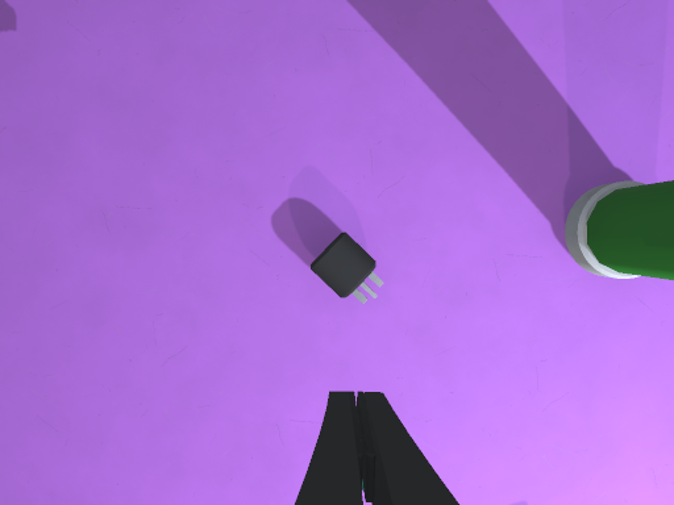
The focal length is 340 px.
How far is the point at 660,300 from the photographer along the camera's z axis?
33.0 cm

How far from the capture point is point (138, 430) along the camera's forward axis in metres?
0.335

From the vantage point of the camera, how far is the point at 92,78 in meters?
0.317

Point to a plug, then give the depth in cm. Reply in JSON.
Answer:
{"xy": [346, 267], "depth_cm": 28.8}

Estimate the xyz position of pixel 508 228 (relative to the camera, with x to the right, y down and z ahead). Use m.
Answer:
(0.166, -0.024, 0.326)

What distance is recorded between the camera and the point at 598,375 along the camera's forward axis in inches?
13.14

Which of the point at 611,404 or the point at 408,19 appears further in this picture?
the point at 611,404

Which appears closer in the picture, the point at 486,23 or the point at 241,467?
the point at 486,23

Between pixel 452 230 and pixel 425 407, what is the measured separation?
0.177m

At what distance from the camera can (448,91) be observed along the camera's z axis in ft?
1.045

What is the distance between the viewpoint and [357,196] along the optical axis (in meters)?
0.323

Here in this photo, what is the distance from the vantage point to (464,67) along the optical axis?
31.7 centimetres

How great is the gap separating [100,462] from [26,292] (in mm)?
183

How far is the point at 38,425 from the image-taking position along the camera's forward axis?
1.098 feet

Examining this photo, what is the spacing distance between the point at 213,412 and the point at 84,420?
12.8 centimetres

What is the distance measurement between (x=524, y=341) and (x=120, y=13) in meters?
0.496

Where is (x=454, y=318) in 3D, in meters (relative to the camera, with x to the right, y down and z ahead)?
(0.116, 0.065, 0.330)
